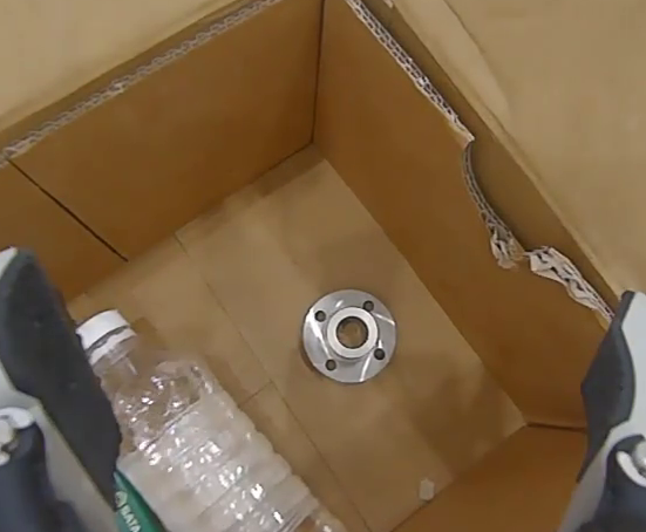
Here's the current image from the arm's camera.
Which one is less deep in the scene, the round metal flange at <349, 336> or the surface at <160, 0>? The surface at <160, 0>
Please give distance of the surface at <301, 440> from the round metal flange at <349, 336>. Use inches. 2.6 in
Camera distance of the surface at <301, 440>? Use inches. 13.0 in
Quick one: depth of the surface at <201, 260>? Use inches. 13.8 in
